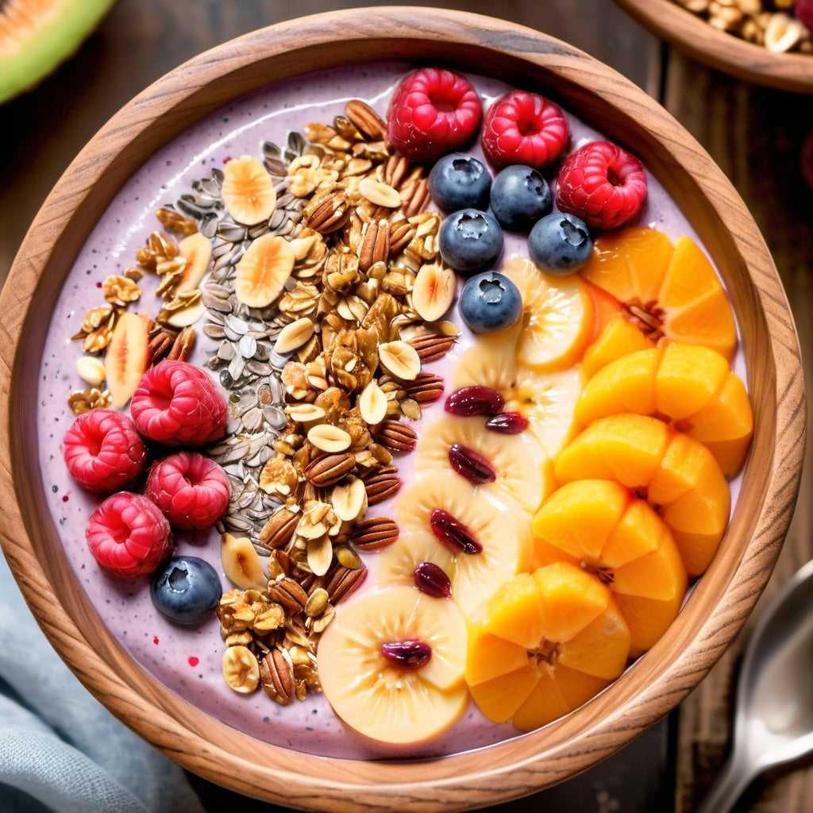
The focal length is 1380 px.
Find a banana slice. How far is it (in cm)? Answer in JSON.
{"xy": [395, 666], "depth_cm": 28.5}
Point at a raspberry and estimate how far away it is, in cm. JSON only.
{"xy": [179, 405], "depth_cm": 27.7}
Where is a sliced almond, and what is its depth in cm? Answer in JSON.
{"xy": [264, 270], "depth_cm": 29.3}
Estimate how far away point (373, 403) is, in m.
0.287
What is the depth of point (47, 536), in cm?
29.0
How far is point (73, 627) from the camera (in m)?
0.276
